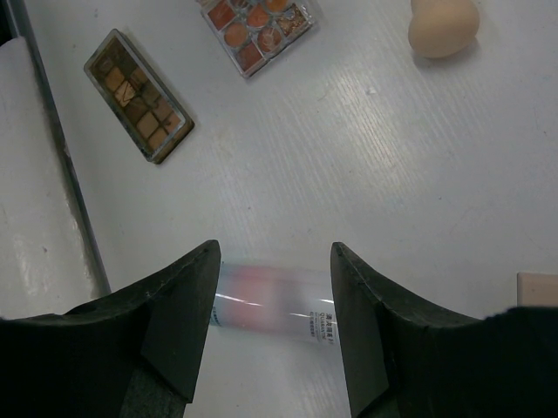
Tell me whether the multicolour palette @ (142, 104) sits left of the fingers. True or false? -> true
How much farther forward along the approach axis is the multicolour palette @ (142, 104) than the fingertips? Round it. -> 18 centimeters
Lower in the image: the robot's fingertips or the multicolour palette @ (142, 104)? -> the robot's fingertips
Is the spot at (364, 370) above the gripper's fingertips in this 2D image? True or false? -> false
